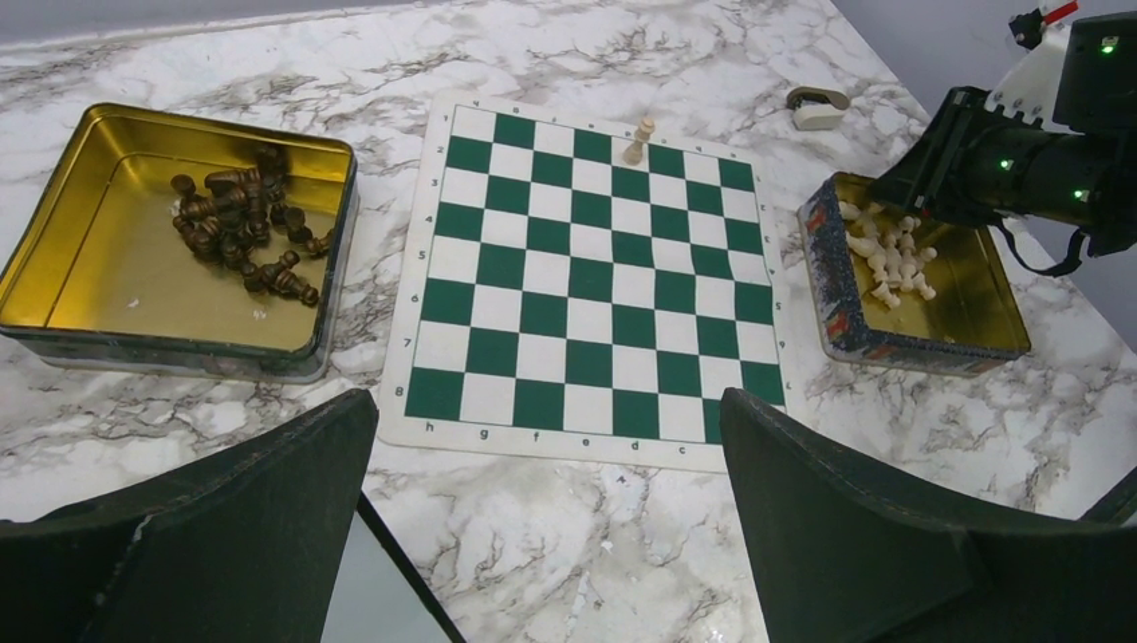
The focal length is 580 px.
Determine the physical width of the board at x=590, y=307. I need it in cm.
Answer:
It measures about 31.5 centimeters.
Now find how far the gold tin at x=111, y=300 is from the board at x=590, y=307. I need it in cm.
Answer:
My estimate is 33.1 centimeters.
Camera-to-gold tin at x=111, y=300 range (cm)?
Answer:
Somewhere near 37.9 centimeters.
